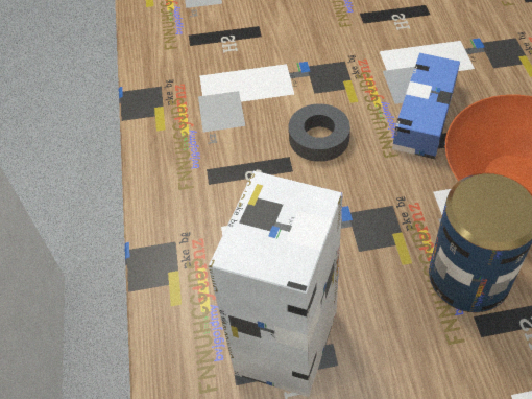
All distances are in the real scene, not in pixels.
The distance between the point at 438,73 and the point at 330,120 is 5.0 inches.
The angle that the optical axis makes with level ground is 53 degrees.
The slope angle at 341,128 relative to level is 0 degrees.
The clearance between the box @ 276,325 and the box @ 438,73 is 7.7 inches.
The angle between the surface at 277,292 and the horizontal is 90 degrees.
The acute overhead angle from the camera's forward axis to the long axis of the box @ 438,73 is 24 degrees.
